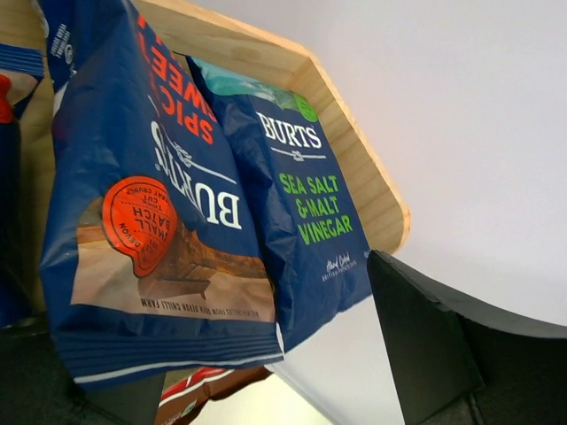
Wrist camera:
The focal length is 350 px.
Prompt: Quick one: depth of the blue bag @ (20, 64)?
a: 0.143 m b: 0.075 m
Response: a: 0.143 m

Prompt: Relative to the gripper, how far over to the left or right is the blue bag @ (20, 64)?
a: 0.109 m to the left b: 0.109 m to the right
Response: a: 0.109 m to the left

